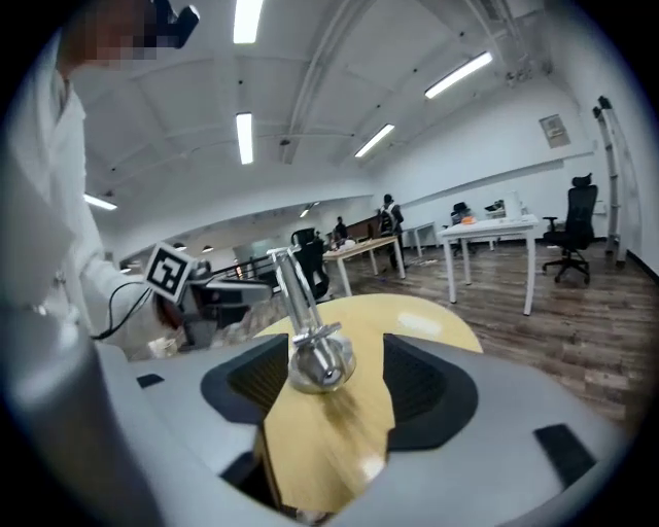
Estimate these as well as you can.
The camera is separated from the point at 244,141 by 1.91 m.
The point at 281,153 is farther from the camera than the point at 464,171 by 1.03 m.
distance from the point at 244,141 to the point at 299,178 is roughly 2.28 m
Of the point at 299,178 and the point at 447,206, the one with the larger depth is the point at 299,178.
